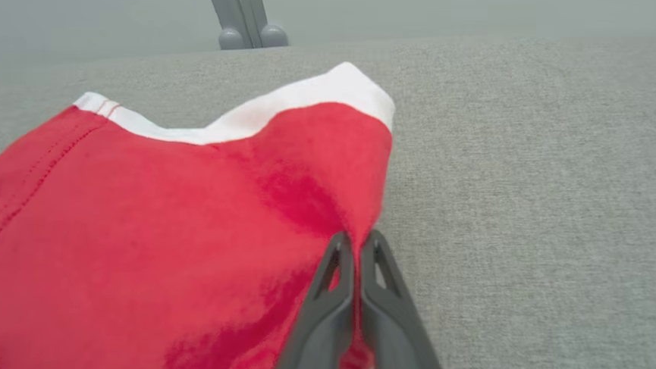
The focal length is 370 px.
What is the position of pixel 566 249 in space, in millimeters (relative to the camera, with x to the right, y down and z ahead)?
(109, 30, 164)

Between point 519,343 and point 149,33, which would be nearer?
point 519,343

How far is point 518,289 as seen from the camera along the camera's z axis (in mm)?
155

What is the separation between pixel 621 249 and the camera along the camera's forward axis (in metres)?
0.162

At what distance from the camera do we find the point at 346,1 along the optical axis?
21.73 inches

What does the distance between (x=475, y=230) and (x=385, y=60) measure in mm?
155

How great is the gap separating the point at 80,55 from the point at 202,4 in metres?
0.247

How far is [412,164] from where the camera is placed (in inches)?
8.06

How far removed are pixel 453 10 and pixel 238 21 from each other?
1.043ft

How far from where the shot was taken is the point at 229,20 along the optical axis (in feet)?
1.935

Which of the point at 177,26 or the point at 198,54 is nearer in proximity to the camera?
the point at 198,54

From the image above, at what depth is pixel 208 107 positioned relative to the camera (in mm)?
256

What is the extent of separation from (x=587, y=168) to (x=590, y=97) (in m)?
0.065

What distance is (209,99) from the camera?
0.867ft

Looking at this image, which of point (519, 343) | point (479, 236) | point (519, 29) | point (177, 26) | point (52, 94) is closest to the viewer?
point (519, 343)

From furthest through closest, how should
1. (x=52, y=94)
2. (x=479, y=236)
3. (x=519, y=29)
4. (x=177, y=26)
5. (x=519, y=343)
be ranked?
(x=177, y=26) > (x=519, y=29) > (x=52, y=94) > (x=479, y=236) > (x=519, y=343)

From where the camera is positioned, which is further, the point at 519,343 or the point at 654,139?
the point at 654,139

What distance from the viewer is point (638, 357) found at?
13.3cm

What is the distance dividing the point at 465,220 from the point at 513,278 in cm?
3.5

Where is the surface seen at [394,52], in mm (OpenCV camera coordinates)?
(50, -98, 285)

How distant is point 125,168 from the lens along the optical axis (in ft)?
0.568

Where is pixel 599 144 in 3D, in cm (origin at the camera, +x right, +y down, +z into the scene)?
(15.2, -2.3, 20.4)

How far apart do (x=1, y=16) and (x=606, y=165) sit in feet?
2.707
